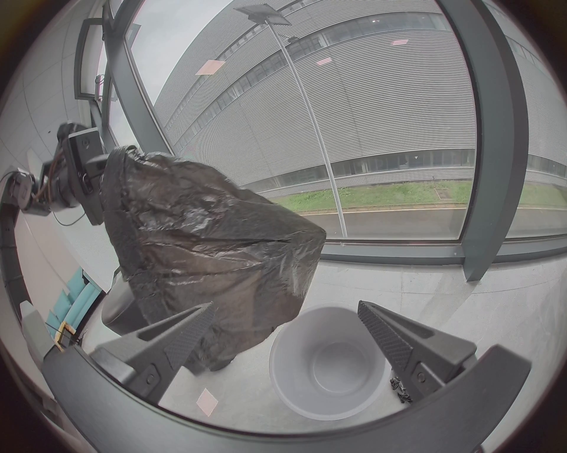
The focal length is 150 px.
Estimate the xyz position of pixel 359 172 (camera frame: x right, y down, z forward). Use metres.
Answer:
(0.256, -0.185, 0.466)

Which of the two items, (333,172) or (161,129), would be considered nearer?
(333,172)

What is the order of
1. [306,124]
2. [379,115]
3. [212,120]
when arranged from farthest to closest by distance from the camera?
1. [212,120]
2. [306,124]
3. [379,115]

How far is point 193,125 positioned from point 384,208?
0.933 meters

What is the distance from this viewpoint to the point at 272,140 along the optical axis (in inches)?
20.49

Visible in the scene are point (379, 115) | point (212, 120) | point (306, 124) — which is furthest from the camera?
point (212, 120)

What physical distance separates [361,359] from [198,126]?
1.099m

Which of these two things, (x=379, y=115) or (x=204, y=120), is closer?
(x=379, y=115)

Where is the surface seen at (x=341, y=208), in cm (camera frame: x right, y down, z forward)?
(22.8, -7.8, 58.3)

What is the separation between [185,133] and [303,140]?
661mm

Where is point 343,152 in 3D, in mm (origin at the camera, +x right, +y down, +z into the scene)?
(194, -245, 447)

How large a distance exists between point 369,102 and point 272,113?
1.033ft

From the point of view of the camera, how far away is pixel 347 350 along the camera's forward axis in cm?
35.8

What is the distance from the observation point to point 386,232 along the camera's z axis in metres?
0.556

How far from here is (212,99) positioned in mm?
484

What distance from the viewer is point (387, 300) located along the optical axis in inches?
17.49

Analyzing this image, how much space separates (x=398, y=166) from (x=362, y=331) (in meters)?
0.476

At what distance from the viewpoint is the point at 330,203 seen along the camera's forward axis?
594 millimetres

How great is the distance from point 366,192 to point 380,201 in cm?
6.3

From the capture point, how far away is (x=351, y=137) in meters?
0.406

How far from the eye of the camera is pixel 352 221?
0.600m

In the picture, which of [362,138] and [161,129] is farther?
[161,129]

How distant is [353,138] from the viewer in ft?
1.329
